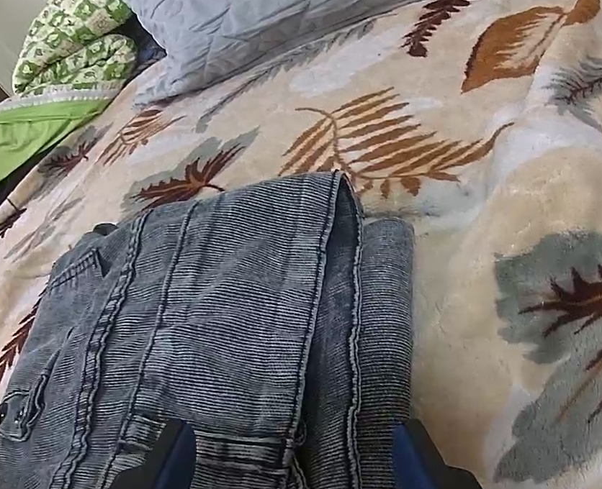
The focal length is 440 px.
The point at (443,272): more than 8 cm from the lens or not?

Yes.

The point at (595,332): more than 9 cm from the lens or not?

Yes.

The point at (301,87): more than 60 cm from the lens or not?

No.

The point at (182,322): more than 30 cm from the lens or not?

No.

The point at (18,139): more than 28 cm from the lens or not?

Yes.

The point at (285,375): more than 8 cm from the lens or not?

Yes.

